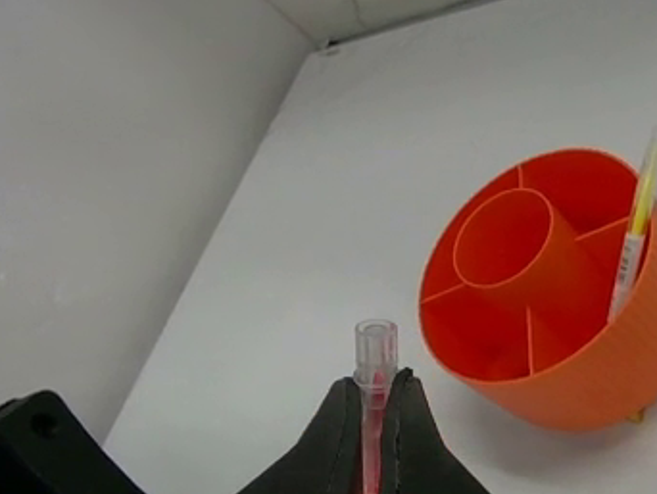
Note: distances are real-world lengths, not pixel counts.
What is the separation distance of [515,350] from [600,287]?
0.274ft

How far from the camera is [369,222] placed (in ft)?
2.306

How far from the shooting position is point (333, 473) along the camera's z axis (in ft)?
0.308

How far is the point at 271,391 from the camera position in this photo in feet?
2.206

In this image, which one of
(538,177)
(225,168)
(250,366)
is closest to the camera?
(538,177)

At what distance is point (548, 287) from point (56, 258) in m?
0.617

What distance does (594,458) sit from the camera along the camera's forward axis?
417 mm

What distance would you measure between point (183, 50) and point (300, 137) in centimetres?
17.9

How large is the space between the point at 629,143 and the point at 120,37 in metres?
0.594

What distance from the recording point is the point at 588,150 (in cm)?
41.7

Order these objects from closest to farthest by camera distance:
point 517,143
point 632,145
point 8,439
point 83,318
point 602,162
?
point 8,439, point 602,162, point 632,145, point 517,143, point 83,318

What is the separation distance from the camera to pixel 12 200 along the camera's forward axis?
0.824 meters

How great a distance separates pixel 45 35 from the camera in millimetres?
845

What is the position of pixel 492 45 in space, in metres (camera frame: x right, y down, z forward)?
(0.156, -0.190, 0.717)

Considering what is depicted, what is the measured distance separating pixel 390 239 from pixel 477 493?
583 mm

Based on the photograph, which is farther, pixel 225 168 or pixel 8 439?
pixel 225 168

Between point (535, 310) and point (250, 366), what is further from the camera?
point (250, 366)

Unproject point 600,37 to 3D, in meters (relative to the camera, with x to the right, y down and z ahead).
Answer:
(0.223, -0.172, 0.612)

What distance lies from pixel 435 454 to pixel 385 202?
60.8cm

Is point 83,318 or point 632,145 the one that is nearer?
point 632,145

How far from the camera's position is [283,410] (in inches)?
25.43

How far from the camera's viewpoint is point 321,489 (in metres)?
0.089

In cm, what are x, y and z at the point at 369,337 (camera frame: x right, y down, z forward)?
(0.8, 1.7, 14.3)
